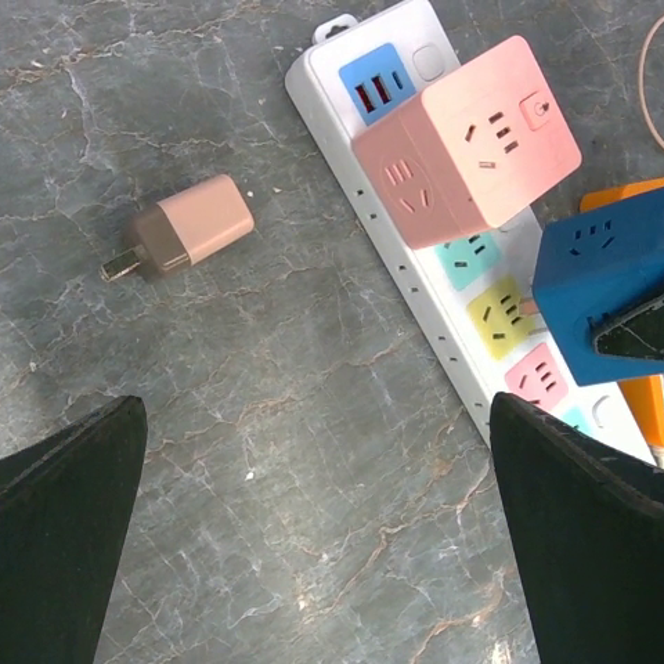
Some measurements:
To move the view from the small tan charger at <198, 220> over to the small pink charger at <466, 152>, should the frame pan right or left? right
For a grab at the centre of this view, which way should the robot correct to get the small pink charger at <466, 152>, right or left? right
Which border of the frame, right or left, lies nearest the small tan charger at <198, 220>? left
